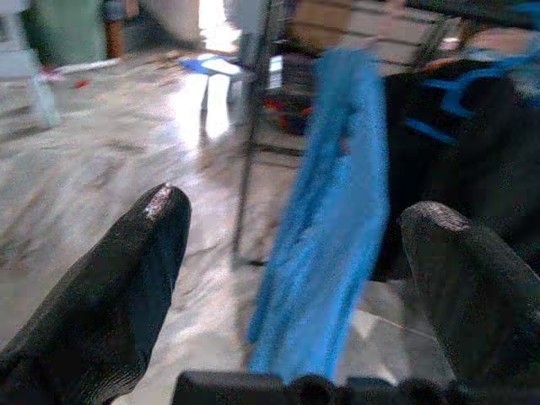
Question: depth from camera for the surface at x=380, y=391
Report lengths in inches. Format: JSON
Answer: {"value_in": 2.5}

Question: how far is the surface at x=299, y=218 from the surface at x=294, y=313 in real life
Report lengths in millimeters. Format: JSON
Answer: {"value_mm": 142}

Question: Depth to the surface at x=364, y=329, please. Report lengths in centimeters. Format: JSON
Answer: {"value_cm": 94.2}

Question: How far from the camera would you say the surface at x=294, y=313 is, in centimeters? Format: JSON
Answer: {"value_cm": 51.3}

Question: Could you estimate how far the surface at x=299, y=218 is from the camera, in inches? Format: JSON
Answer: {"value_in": 20.9}

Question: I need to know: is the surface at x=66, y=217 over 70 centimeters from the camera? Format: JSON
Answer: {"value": true}

